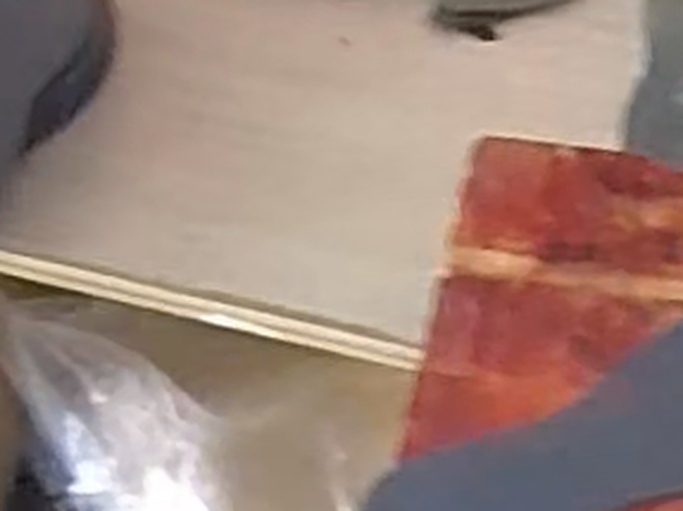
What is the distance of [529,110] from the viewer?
1.09 metres

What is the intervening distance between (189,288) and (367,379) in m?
0.37

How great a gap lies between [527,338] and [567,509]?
11.3 centimetres

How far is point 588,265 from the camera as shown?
814mm

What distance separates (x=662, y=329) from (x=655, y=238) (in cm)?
7.7

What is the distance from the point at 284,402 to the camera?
1347 millimetres

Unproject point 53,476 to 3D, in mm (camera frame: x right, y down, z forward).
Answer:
(-281, 219, 1355)

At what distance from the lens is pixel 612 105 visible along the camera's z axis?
1.08 meters

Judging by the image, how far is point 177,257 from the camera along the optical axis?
1.01 metres

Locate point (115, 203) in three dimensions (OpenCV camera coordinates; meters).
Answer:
(-0.168, -0.038, 1.052)

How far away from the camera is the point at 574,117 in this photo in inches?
43.00

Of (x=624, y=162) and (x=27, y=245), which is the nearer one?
(x=624, y=162)

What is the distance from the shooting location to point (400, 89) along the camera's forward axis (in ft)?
3.73

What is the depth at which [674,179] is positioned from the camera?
0.85 metres

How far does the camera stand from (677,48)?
110.2 cm

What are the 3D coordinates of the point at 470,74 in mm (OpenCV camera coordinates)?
(108, -150, 1144)

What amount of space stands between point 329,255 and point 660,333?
31.0 centimetres

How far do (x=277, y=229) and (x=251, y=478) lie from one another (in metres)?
0.40

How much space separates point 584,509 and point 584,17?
58.2cm
